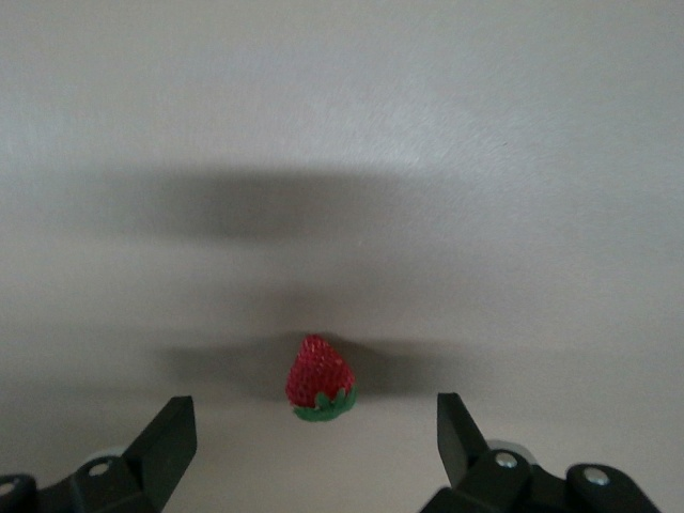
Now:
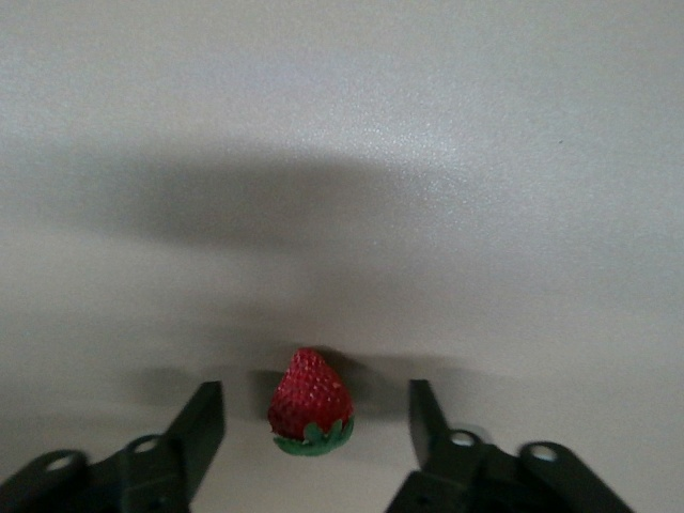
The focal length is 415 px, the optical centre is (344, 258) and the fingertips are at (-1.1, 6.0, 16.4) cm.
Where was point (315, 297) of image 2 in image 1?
[316, 287]
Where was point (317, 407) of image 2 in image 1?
[324, 380]
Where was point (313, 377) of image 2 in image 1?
[319, 357]
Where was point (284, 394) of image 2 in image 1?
[297, 373]
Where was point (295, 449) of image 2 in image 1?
[310, 415]
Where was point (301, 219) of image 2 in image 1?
[300, 224]
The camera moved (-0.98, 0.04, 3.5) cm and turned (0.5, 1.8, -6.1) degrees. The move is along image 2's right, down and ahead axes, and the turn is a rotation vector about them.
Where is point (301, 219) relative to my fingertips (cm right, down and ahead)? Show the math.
Same point in image 1: (300, 224)
Lens distortion: small, but the point shifts too little to triangulate reliably
Estimated depth ≈ 14.9 cm
Right of the camera = (x - centre x) × depth / focal length = (301 - 344) × 14.9 / 415 = -1.5 cm
Down from the camera = (y - centre y) × depth / focal length = (219 - 258) × 14.9 / 415 = -1.4 cm
Offset = (right, down, depth) - fingertips = (-1.5, -1.4, 14.9) - (-1.1, 6.0, 16.4) = (-0.4, -7.4, -1.5) cm
Is that point where the fingertips would close? no
